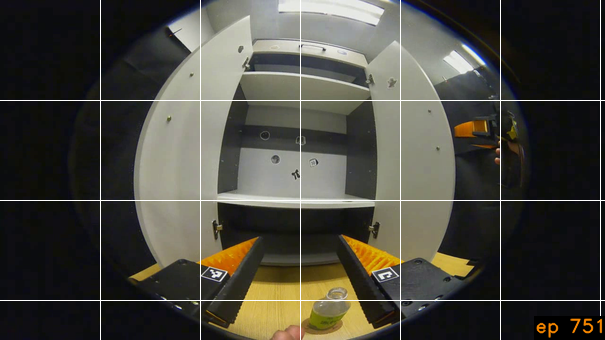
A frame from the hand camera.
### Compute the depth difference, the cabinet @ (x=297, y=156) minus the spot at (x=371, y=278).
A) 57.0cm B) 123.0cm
A) 57.0cm

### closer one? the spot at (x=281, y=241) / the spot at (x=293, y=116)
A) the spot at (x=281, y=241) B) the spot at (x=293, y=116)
A) the spot at (x=281, y=241)

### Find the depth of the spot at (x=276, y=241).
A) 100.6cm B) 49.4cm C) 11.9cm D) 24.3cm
B) 49.4cm

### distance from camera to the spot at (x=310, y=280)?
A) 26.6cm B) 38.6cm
B) 38.6cm

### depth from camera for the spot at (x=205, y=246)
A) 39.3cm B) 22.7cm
B) 22.7cm

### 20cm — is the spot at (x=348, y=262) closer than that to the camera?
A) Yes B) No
A) Yes

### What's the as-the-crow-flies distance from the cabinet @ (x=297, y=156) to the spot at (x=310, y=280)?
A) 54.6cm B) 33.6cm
A) 54.6cm

